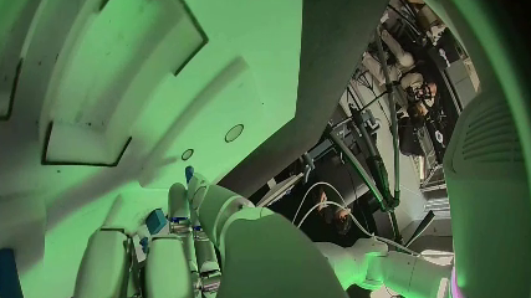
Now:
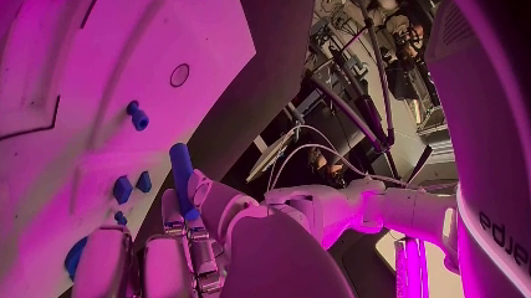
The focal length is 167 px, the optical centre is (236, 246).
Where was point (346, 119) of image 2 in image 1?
[355, 173]
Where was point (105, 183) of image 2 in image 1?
[142, 212]
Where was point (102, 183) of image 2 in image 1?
[139, 212]
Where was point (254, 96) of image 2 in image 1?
[281, 148]
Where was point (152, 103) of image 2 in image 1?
[204, 153]
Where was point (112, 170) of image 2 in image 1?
[152, 203]
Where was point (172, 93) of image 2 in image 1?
[223, 147]
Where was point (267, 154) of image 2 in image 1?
[275, 191]
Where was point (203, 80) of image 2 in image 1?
[248, 136]
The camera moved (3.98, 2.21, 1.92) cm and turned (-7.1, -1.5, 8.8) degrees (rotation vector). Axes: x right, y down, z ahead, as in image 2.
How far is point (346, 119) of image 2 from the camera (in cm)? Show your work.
Match in image 1: (355, 173)
Lens distortion: too large to triangulate
Depth by eye ~ 109.6 cm
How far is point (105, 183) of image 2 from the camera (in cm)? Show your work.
Match in image 1: (142, 212)
Lens distortion: too large to triangulate
Depth by eye ~ 14.7 cm
